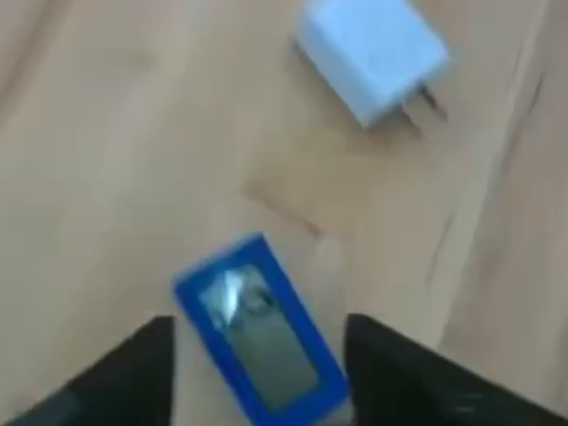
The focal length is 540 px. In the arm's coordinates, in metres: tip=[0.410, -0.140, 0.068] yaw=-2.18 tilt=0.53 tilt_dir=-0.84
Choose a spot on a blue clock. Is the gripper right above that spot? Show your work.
Blue clock: pixel (236, 294)
Going straight down, the gripper lands at: (219, 335)
Error right in the picture ≈ 0.006 m
Error up in the picture ≈ 0.013 m
Picture right, in the arm's axes = (cos(yaw), sin(yaw)) = (cos(-2.18), sin(-2.18)) = (-0.572, -0.820)
Picture up, in the arm's axes = (-sin(yaw), cos(yaw)) = (0.820, -0.572)
Move = error right * picture right + error up * picture up = 0.006 * (-0.572, -0.820) + 0.013 * (0.820, -0.572) = (0.007, -0.012) m
New position = tip + move = (0.410, -0.140) + (0.007, -0.012) = (0.417, -0.152) m
Distance to move = sqrt(0.007^2 + (-0.012)^2) = 0.014 m
Lined up (within 0.02 m)? 0.014 < 0.02, so yes
